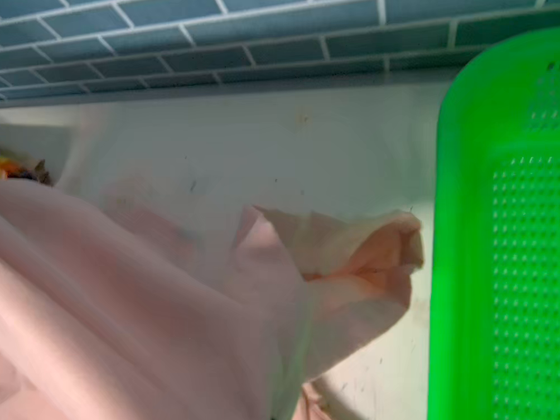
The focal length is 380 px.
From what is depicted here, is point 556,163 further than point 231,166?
No

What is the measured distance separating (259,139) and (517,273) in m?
0.285

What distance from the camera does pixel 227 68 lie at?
0.492 meters

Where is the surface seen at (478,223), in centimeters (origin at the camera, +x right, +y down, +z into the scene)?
(16.8, 1.2, 33.8)

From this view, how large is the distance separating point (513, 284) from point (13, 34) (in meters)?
0.639

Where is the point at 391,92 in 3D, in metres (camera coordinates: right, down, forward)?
(0.118, -0.118, 0.419)

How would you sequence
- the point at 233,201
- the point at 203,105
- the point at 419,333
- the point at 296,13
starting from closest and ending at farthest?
the point at 419,333 → the point at 296,13 → the point at 233,201 → the point at 203,105

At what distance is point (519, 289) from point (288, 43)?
321 mm

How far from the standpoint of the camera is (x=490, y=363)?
30.6 cm

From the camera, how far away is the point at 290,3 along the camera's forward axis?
0.386 meters

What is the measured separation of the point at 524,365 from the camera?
0.302m

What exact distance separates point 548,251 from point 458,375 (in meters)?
0.143

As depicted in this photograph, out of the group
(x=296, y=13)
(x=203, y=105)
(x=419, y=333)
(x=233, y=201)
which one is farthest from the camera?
(x=203, y=105)

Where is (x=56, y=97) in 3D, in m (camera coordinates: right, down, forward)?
(-0.379, -0.177, 0.604)

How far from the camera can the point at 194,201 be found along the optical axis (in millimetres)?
456

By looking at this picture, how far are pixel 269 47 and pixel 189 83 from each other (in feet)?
0.487

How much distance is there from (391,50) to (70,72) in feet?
1.520

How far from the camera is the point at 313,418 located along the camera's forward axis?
1.107 feet

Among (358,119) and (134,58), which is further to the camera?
(134,58)

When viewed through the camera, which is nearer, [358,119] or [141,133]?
[358,119]

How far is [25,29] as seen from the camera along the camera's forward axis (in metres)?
0.472

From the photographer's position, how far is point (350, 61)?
44.3cm

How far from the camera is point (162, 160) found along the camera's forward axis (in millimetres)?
491
